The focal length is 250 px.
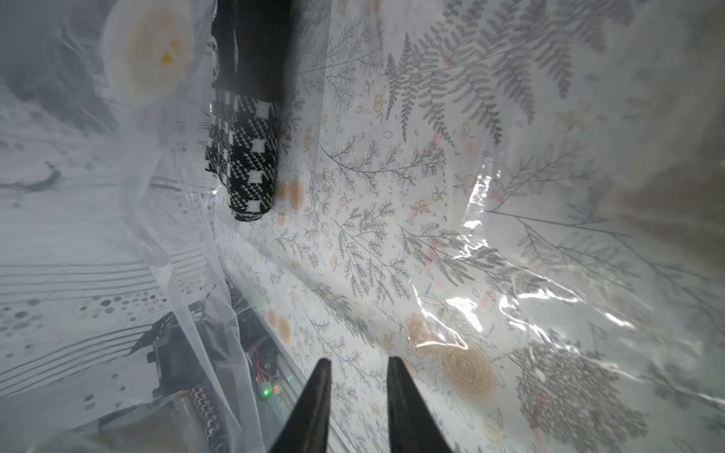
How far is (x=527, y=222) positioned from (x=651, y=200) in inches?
1.98

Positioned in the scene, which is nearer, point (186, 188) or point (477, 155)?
point (477, 155)

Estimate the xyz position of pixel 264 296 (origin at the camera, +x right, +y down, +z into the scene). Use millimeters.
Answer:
(-167, 115, 450)

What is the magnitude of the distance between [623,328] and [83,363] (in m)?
0.957

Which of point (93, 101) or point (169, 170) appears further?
point (169, 170)

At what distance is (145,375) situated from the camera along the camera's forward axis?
346mm

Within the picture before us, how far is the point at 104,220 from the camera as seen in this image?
1.798 feet

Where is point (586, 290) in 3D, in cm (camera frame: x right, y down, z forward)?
(12.3, 3.2, 13.7)

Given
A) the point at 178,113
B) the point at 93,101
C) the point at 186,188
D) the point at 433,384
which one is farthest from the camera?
the point at 186,188

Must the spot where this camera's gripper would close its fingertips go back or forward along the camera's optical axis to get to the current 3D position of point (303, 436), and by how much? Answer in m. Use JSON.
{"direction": "back", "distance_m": 0.035}

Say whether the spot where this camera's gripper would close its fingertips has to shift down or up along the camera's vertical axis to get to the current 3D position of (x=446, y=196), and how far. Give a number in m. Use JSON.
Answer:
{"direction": "up", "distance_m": 0.072}

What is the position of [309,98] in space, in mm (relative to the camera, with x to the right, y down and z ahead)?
(-59, -143, 304)

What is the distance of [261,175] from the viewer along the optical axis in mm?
342

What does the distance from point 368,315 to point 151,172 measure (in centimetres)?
60.9

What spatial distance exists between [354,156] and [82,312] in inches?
29.29

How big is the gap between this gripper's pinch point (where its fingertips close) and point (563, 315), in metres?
0.127

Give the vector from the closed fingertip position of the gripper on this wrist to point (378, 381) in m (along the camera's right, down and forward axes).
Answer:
(0.019, 0.097, 0.164)

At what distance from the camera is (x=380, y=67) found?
22.4 cm

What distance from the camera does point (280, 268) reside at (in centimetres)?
39.5

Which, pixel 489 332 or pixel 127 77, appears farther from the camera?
pixel 127 77

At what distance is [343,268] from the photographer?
285 mm

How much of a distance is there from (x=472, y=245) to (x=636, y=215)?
8.0 centimetres

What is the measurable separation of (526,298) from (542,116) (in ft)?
0.330

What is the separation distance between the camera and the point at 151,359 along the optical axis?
0.355 metres

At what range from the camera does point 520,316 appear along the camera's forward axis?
0.161 meters

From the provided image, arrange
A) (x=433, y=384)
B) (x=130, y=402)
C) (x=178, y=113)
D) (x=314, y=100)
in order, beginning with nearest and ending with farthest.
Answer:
(x=433, y=384), (x=314, y=100), (x=130, y=402), (x=178, y=113)

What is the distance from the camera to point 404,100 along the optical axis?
20.9cm
